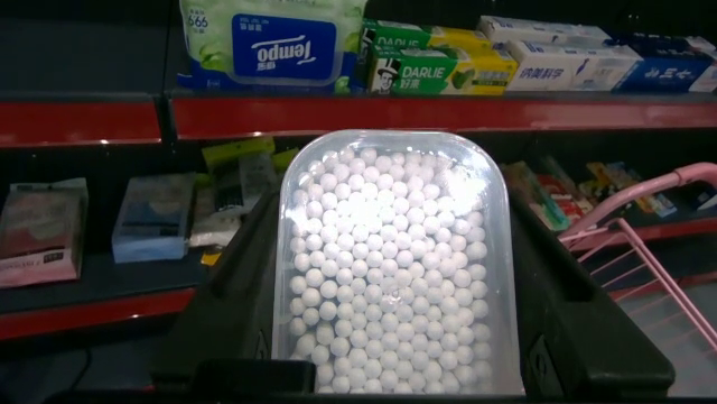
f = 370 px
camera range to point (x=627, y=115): 0.546 metres
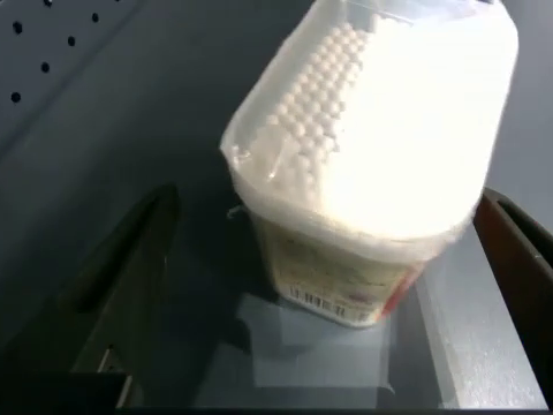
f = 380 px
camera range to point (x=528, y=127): 0.177 metres
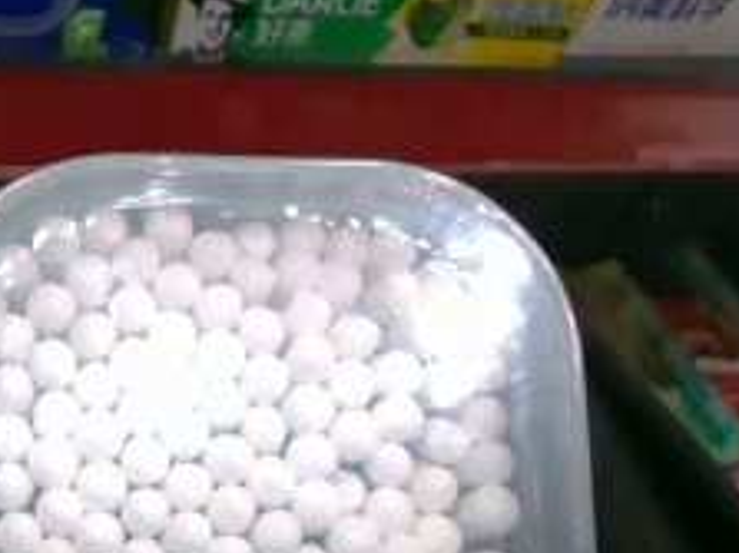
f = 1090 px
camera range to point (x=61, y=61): 0.390 metres
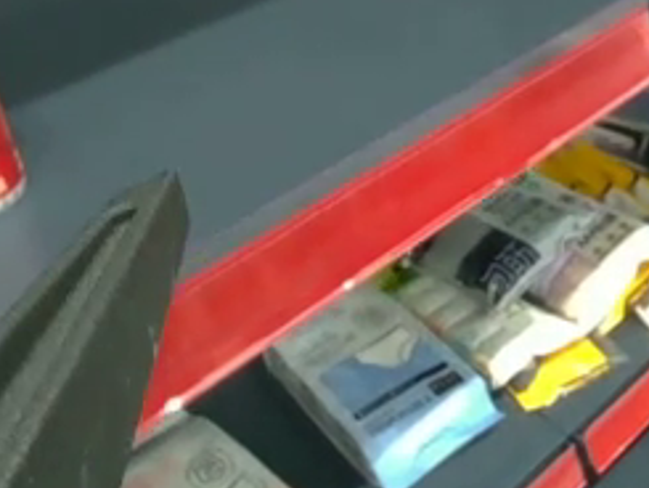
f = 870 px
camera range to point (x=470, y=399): 0.713 metres
